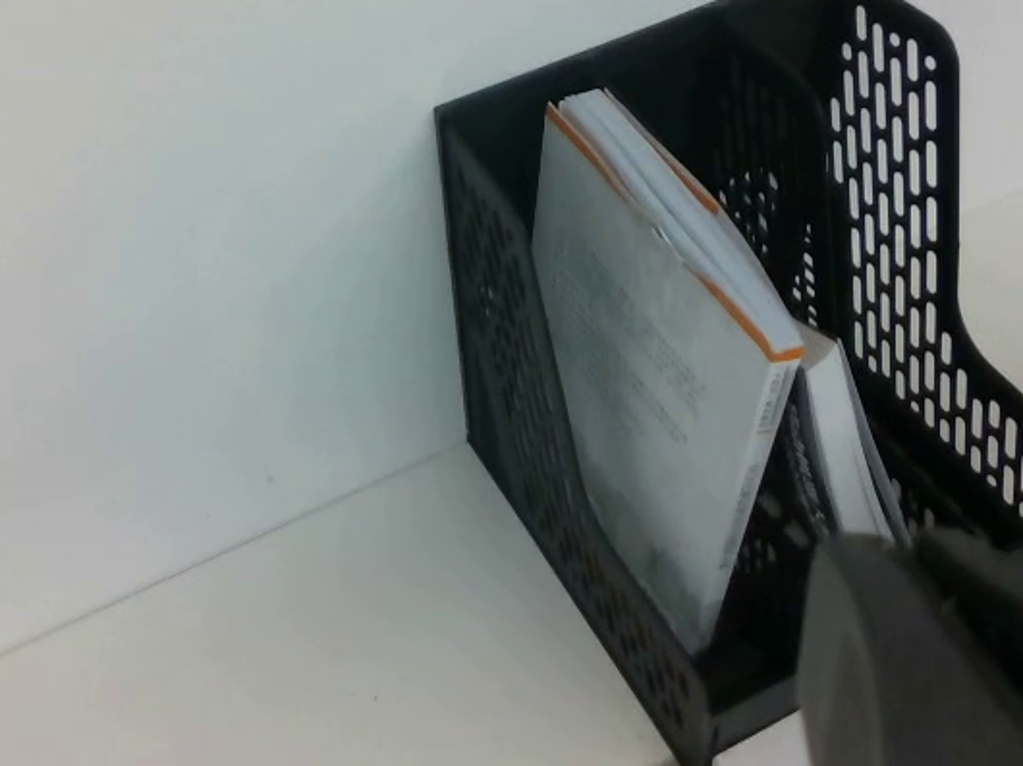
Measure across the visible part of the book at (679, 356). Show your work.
Physical span: about 23.4 cm
Endpoints: (621, 106), (731, 574)
Span in the image = sqrt((731 - 621)^2 + (574 - 106)^2) = 481 px
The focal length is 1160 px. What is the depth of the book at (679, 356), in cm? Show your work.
Depth = focal length * physical span / span in the image = 1160 * 23.4 / 481 = 56.4 cm
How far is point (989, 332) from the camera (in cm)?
80.2
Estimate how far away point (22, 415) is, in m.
0.589
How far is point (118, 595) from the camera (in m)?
0.712
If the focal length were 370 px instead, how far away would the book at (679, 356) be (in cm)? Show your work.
Depth = focal length * physical span / span in the image = 370 * 23.4 / 481 = 18.0 cm
